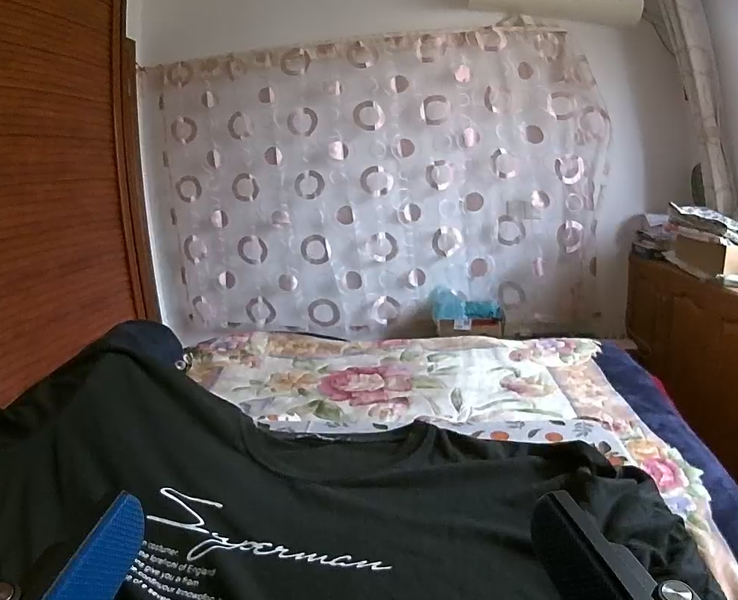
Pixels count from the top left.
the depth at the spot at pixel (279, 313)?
2.28 meters or so.
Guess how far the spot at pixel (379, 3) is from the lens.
Around 1.92 meters.
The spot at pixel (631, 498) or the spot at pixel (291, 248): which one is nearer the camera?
The closer one is the spot at pixel (631, 498).
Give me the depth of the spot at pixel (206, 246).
Depth: 2.24 meters.
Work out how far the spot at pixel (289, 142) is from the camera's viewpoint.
Its depth is about 2.10 meters.
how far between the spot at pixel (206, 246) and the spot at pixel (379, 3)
It comes to 1.48 meters.
